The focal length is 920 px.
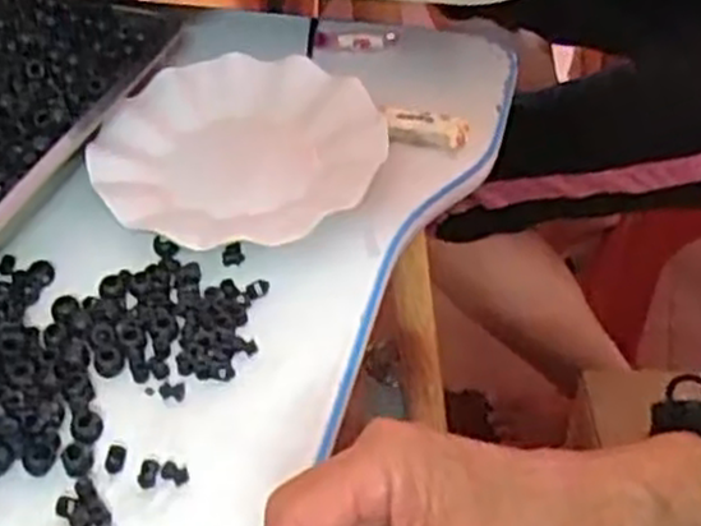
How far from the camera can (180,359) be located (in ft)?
1.551

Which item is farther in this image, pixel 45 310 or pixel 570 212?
pixel 570 212

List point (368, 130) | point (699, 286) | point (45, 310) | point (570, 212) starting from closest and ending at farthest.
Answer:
point (45, 310), point (368, 130), point (570, 212), point (699, 286)

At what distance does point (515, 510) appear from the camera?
13.06 inches

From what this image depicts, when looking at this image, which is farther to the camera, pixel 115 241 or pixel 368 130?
pixel 368 130

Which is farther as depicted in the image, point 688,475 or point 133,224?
point 133,224

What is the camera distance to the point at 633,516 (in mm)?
338

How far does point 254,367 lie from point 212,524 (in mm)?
85

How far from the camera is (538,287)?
0.907m

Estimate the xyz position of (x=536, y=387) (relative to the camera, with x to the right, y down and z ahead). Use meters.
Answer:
(0.213, 0.141, 1.135)

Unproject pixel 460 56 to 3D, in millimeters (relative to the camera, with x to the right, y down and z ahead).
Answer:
(79, -150, 670)

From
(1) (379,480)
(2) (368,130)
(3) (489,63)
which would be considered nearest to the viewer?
(1) (379,480)

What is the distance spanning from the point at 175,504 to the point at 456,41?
0.404 metres

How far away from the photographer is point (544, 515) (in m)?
0.332

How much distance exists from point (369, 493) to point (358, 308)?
0.574ft

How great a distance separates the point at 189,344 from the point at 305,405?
2.67 inches

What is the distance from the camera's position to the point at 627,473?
1.136ft

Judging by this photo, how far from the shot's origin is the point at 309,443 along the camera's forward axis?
1.484 ft

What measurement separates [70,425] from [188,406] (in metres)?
0.057

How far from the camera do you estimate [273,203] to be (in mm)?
556

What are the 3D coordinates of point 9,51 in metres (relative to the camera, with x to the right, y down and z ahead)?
(-0.228, -0.140, 0.585)

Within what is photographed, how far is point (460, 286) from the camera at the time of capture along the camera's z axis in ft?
2.969

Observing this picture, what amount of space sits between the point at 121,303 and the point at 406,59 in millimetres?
297
